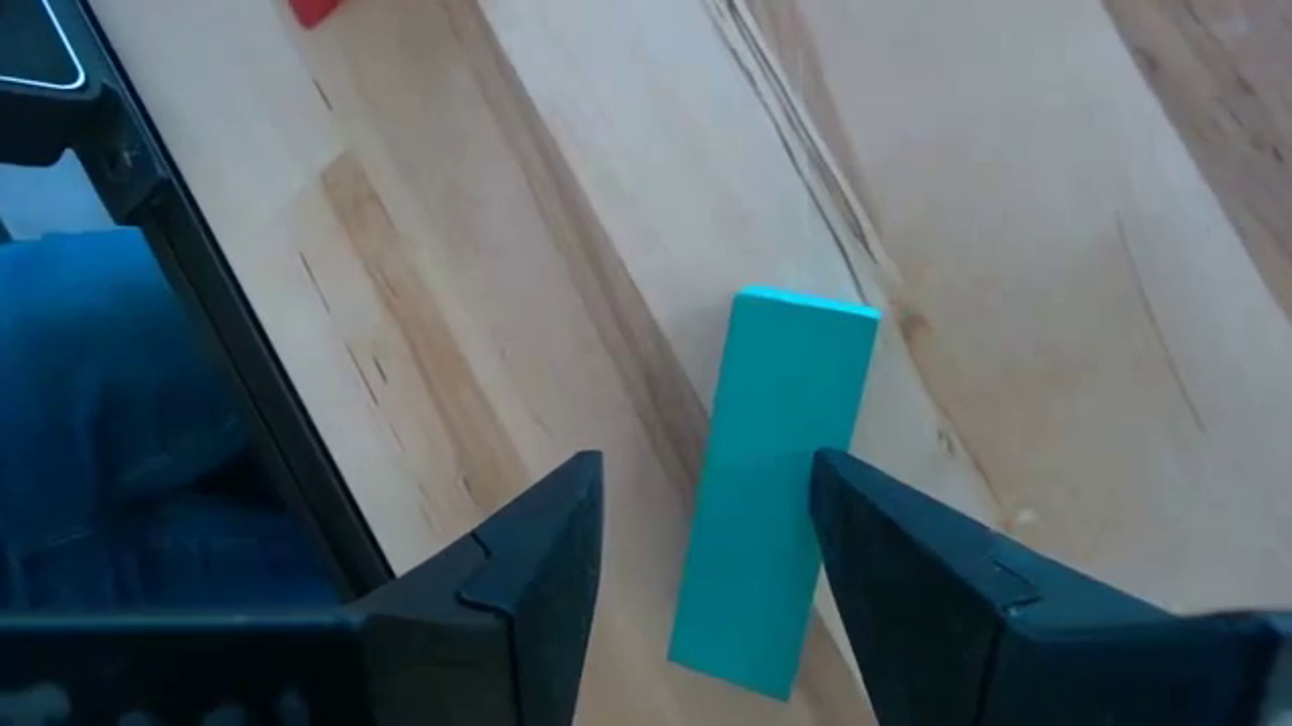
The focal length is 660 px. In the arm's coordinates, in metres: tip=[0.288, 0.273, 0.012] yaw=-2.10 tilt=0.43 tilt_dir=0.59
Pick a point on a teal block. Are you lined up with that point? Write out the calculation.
Teal block: pixel (778, 485)
Spot straight below the gripper: (732, 466)
Offset right in the image ≈ 0.008 m
Offset up in the image ≈ -0.002 m
Image right, in the arm's axes = (cos(yaw), sin(yaw)) = (cos(-2.10), sin(-2.10)) = (-0.505, -0.863)
Image up, in the arm's axes = (-sin(yaw), cos(yaw)) = (0.863, -0.505)
Move = offset right × image right + offset up × image up = 0.008 × (-0.505, -0.863) + (-0.002) × (0.863, -0.505) = (-0.006, -0.006) m
Target = tip + move = (0.288, 0.273) + (-0.006, -0.006) = (0.282, 0.267) m
Length of the move = √((-0.006)² + (-0.006)²) = 0.008 m
Lined up (within 0.02 m)? 0.008 < 0.02, so yes
